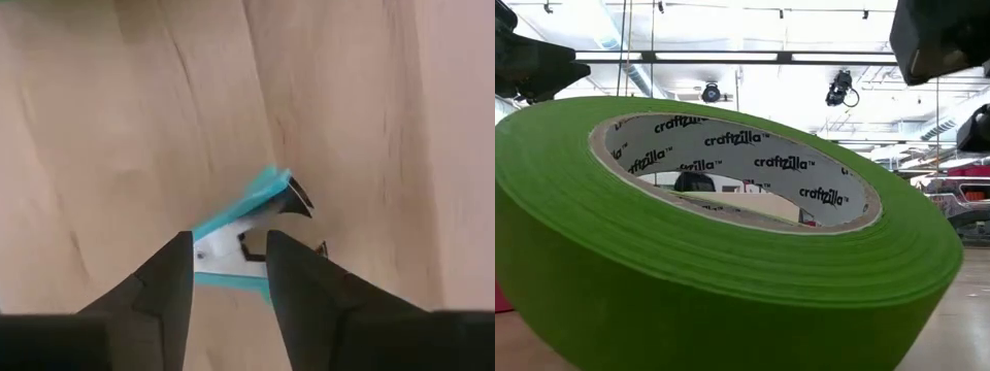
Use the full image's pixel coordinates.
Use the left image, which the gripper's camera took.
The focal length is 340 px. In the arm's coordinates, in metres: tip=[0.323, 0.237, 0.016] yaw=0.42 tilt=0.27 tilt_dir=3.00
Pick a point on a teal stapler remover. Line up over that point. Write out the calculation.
Teal stapler remover: pixel (250, 227)
Where the gripper would land: (238, 230)
Error right in the image ≈ 0.004 m
Error up in the image ≈ 0.002 m
Image right, in the arm's axes = (cos(yaw), sin(yaw)) = (cos(0.42), sin(0.42)) = (0.913, 0.408)
Image up, in the arm's axes = (-sin(yaw), cos(yaw)) = (-0.408, 0.913)
Move = error right * image right + error up * image up = 0.004 * (0.913, 0.408) + 0.002 * (-0.408, 0.913) = (0.003, 0.003) m
New position = tip + move = (0.323, 0.237) + (0.003, 0.003) = (0.326, 0.240) m
Distance to move = sqrt(0.003^2 + 0.003^2) = 0.004 m
Already lined up (within 0.02 m)? 0.004 < 0.02, so yes
